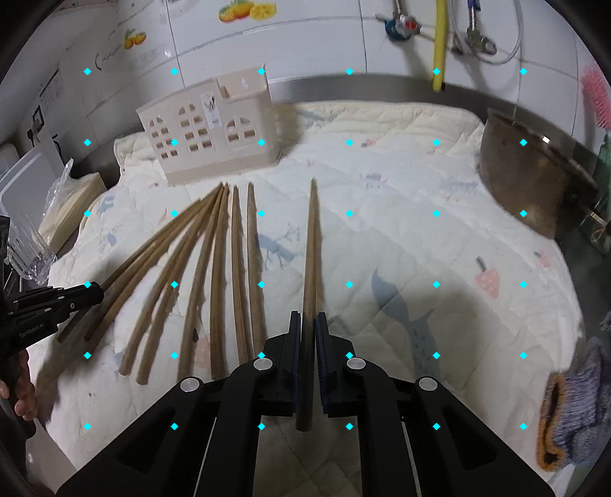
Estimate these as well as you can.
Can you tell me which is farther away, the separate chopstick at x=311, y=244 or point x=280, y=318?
The separate chopstick at x=311, y=244.
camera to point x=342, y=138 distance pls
32.7 cm.
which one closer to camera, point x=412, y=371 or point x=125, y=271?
Point x=412, y=371.
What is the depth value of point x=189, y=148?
27.2 cm.
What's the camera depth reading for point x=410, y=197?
21.6 cm.
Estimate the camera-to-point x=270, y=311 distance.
14.9 cm.
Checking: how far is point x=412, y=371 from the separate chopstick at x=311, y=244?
11.6 cm.
